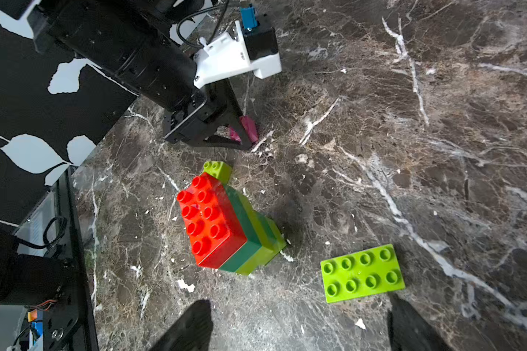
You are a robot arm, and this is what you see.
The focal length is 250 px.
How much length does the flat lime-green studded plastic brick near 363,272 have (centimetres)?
Approx. 6.3 centimetres
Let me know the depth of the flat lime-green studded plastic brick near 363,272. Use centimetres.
Approx. 20.1 centimetres
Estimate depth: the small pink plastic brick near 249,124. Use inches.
Approx. 13.1 inches
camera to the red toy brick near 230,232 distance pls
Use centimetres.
Approx. 16.9 centimetres
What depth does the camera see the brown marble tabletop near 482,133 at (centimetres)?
Approx. 21.3 centimetres
